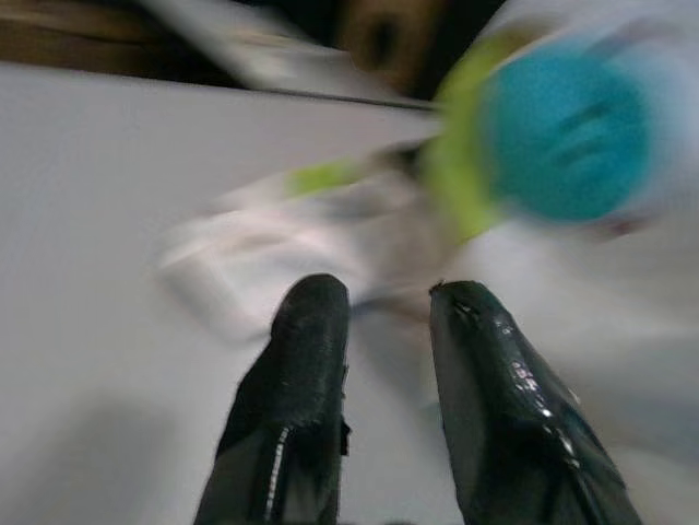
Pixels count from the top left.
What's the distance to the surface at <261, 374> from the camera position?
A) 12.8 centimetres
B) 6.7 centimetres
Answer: B
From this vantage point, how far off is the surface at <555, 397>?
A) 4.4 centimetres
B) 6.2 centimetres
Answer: B
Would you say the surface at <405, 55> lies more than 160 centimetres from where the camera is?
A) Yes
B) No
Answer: B
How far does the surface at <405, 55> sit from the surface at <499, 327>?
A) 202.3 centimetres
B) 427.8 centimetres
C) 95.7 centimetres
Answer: C
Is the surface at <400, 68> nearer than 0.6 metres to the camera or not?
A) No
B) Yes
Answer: A
